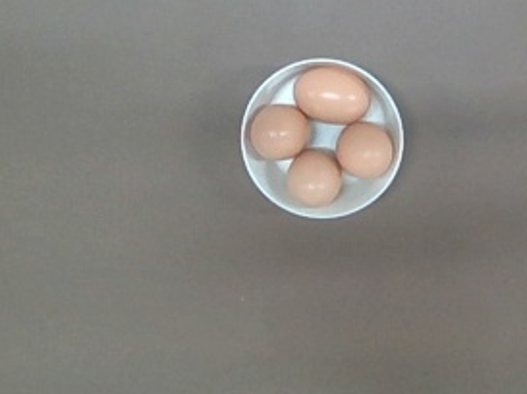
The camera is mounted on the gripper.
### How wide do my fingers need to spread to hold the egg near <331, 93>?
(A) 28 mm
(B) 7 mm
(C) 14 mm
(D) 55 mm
D

